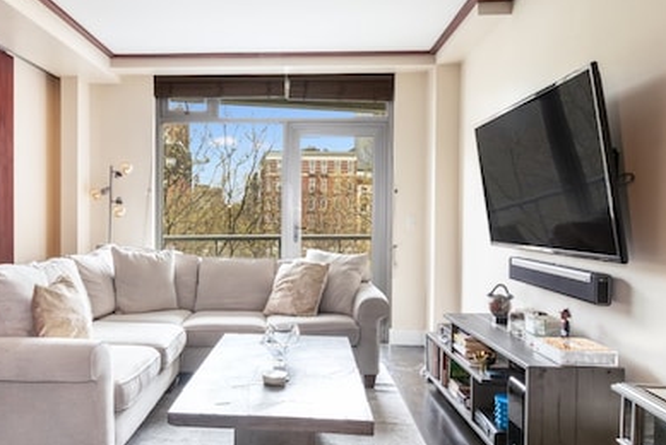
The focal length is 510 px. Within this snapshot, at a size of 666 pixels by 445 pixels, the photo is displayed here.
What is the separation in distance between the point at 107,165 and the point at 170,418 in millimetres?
3535

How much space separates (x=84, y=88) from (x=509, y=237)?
3.87m

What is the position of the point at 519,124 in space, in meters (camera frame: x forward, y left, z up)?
(2.70, -0.93, 0.50)

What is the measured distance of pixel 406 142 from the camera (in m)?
4.79

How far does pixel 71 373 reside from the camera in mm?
1980

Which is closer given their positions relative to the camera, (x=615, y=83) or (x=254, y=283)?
(x=615, y=83)

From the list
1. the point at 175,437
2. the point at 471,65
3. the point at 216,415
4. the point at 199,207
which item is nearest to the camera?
the point at 216,415

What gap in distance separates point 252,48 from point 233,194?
137 centimetres

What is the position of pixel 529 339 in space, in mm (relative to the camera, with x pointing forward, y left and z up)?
(2514, -907, -549)

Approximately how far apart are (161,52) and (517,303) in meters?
3.46

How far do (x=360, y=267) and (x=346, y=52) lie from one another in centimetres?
188

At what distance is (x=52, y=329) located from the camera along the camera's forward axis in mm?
2272

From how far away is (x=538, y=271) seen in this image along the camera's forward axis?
2.83 meters

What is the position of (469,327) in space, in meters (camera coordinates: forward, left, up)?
(2.90, -0.73, -0.58)

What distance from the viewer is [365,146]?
4.98 meters

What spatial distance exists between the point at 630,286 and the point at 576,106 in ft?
2.50

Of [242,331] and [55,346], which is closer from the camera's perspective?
[55,346]

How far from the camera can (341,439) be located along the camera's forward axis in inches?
106

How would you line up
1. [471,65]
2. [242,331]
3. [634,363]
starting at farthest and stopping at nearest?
1. [471,65]
2. [242,331]
3. [634,363]

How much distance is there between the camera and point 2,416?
199 cm

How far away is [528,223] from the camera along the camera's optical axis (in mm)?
2805

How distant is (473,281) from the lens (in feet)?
13.3

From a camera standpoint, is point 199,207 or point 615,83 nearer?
point 615,83
